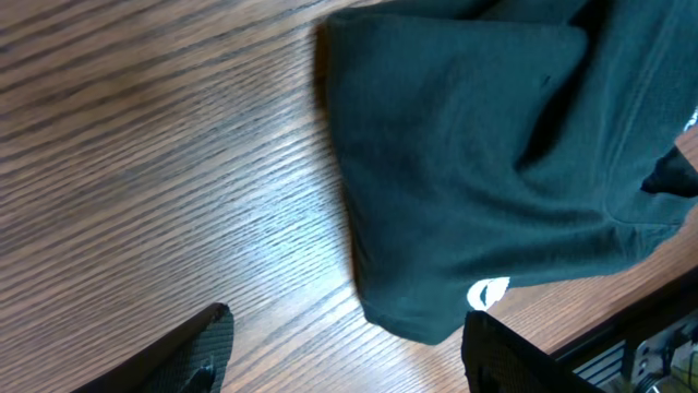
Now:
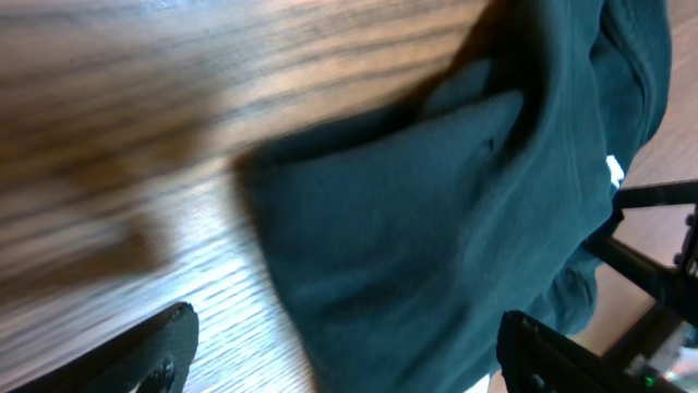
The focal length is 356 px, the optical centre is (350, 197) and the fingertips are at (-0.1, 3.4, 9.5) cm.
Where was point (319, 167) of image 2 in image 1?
[401, 22]
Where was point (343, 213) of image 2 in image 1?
[407, 71]
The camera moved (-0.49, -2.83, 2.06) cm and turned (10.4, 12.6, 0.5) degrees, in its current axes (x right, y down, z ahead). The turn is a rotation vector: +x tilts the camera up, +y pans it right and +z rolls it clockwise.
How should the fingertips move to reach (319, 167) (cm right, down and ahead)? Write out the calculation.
In image 1: (401, 22)
Lens distortion: small
With the camera's turn undone = (401, 22) rotated by (-10.4, -12.6, -0.5) degrees = (320, 97)
Disparity in y = 97 - 167 = -70 px
Pixels from centre = 97 - 197 = -100 px
Depth = (focal length × move down - pixels from centre × move ahead) / disparity = (356 × (-2.83) - (-100) × 2.06) / (-70) = (-1007.48 - (-206)) / (-70) = -801.48 / (-70) = 11.4 cm
Right of the camera = (x - centre x) × depth / focal length = (319 - 350) × 11.4 / 356 = -1.0 cm
Down from the camera = (y - centre y) × depth / focal length = (167 - 197) × 11.4 / 356 = -1.0 cm
From the fingertips = (right, down, depth) - fingertips = (-1.0, -1.0, 11.4) - (-0.1, 3.4, 9.5) = (-0.9, -4.4, 1.9) cm
If I closed now, would that point be between the fingertips? no
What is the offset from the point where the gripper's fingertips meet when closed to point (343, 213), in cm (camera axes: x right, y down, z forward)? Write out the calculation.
In image 1: (407, 71)
Lens distortion: small
With the camera's turn undone = (407, 71) rotated by (-10.4, -12.6, -0.5) degrees = (326, 141)
Disparity in y = 141 - 213 = -72 px
Pixels from centre = 141 - 197 = -56 px
Depth = (focal length × move down - pixels from centre × move ahead) / disparity = (356 × (-2.83) - (-56) × 2.06) / (-72) = (-1007.48 - (-115.36)) / (-72) = -892.12 / (-72) = 12.4 cm
Right of the camera = (x - centre x) × depth / focal length = (343 - 350) × 12.4 / 356 = -0.2 cm
Down from the camera = (y - centre y) × depth / focal length = (213 - 197) × 12.4 / 356 = 0.6 cm
From the fingertips = (right, down, depth) - fingertips = (-0.2, 0.6, 12.4) - (-0.1, 3.4, 9.5) = (-0.1, -2.8, 2.9) cm
If I closed now, would that point be between the fingertips? no
